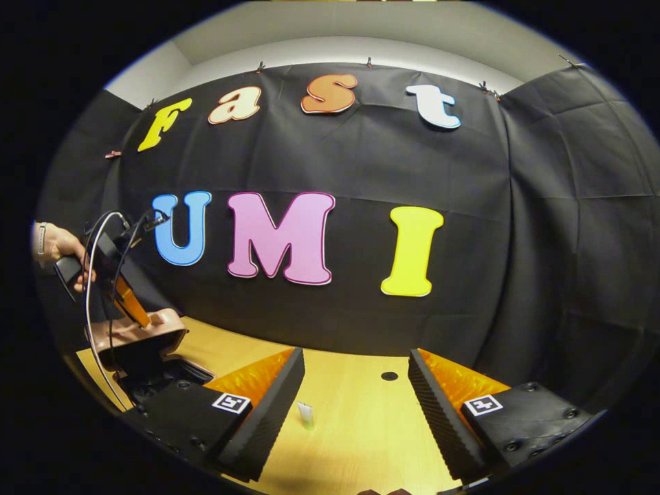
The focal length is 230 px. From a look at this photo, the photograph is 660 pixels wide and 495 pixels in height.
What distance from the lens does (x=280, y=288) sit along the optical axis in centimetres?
70.7

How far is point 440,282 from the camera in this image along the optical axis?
62.1cm

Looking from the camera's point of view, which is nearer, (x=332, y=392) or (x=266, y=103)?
(x=332, y=392)

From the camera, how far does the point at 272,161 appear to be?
0.68 metres

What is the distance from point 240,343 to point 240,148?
2.802ft

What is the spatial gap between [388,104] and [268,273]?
0.80m

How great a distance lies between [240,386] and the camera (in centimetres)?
8.2

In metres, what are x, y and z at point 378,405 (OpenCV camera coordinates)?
(0.113, 0.478, 0.433)

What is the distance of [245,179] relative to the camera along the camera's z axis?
696mm

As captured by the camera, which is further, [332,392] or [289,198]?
[289,198]

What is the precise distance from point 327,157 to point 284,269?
1.408ft

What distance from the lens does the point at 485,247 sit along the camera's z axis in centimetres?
58.8

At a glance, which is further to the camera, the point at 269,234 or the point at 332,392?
the point at 269,234

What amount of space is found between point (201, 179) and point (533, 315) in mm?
1313

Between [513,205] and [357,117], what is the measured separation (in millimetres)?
651

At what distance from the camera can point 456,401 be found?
0.06 meters

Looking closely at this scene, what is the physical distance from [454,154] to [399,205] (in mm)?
299

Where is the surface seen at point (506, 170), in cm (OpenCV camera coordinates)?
(62.9, -33.3, 56.2)

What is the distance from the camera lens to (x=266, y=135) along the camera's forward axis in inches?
26.67

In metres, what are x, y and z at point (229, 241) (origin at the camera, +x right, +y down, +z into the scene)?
(-0.356, -0.025, 0.718)

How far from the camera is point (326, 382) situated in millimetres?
557
